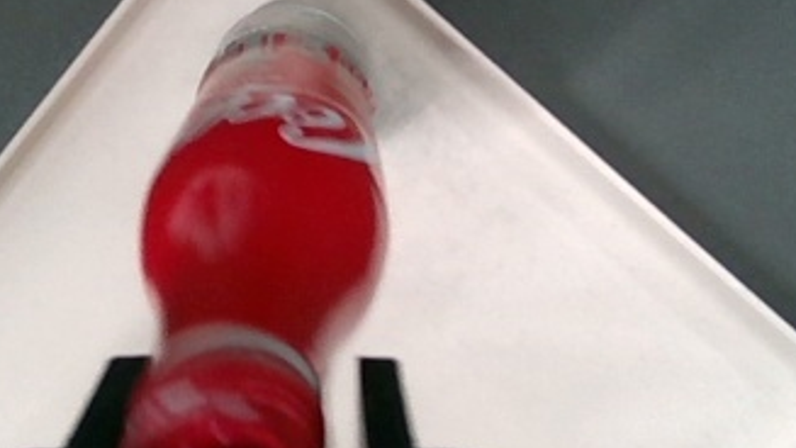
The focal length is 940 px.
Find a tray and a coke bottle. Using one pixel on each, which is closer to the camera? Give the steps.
Tray: pixel (580, 310), depth ≈ 30.0 cm
Coke bottle: pixel (261, 208), depth ≈ 16.5 cm
Comparison: 16.5 < 30.0
Closer: coke bottle
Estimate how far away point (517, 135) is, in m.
0.290
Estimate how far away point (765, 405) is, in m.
0.299
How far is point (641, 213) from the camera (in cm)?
28.7
